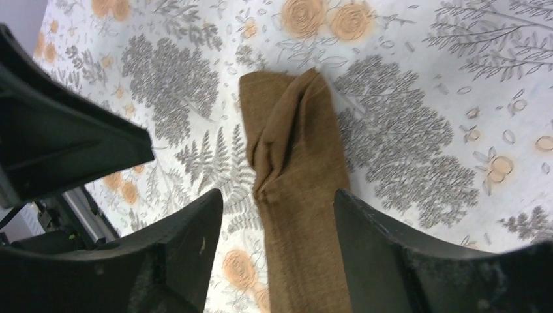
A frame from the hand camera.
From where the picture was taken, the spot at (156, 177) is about 12.6 inches away.
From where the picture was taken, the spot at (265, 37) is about 9.6 inches away.
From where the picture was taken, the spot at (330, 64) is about 8.6 inches away.
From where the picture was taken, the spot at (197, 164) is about 11.4 inches away.
